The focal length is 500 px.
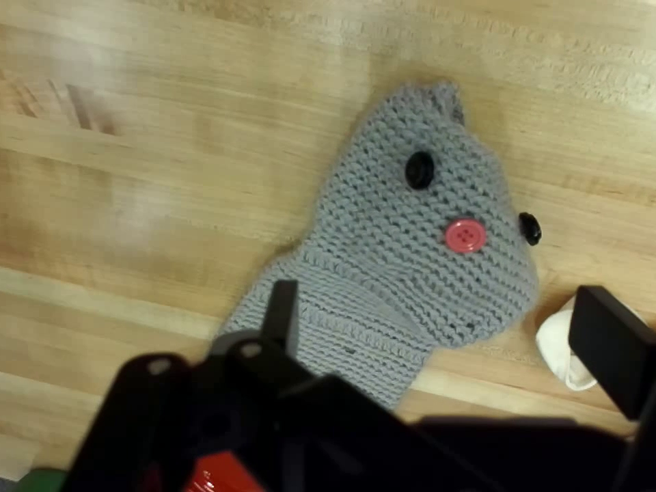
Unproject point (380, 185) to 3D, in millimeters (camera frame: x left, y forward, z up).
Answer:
(-27, 253, 31)

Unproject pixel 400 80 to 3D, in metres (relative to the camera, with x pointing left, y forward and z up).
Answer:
(-0.037, 0.257, 0.085)

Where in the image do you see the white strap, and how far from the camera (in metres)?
(553, 345), 0.317 metres

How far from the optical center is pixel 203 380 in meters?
0.111

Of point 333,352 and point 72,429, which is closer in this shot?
point 333,352

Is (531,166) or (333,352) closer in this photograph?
(531,166)

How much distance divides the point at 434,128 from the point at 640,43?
103 millimetres

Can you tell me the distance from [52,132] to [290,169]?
150 millimetres

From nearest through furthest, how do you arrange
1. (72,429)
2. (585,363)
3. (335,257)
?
(585,363)
(335,257)
(72,429)

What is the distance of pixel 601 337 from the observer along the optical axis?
14.1cm

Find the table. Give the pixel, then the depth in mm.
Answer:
(112, 171), 322 mm

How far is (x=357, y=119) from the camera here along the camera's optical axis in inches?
10.75

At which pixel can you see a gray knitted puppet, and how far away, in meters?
[407,225], 0.251 meters

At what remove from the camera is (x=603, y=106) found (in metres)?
0.245

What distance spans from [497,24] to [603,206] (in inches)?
4.61

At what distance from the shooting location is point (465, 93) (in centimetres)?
25.5

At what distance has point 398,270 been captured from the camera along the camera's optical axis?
0.274 meters

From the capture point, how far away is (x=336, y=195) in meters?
0.267

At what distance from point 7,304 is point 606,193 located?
1.448ft

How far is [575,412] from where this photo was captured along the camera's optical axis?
365 mm
